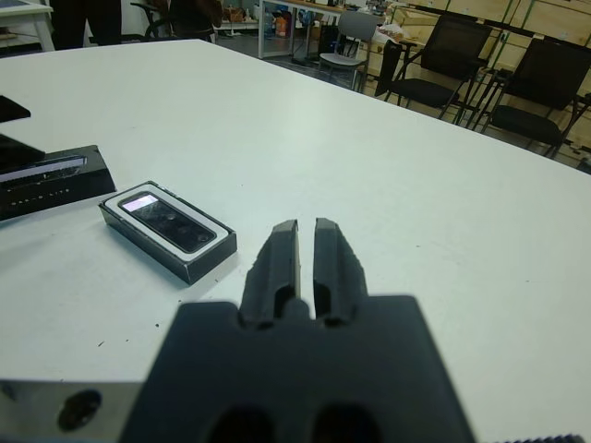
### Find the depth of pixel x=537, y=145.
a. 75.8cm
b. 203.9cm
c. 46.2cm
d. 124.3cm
b

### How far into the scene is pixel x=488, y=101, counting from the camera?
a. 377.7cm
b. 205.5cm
b

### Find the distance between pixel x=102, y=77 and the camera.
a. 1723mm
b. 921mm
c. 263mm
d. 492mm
d

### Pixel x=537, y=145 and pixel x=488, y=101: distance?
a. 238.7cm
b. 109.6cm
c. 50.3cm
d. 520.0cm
c

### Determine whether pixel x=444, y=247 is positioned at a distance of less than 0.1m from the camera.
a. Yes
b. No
b

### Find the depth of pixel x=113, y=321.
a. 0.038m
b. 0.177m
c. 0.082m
b

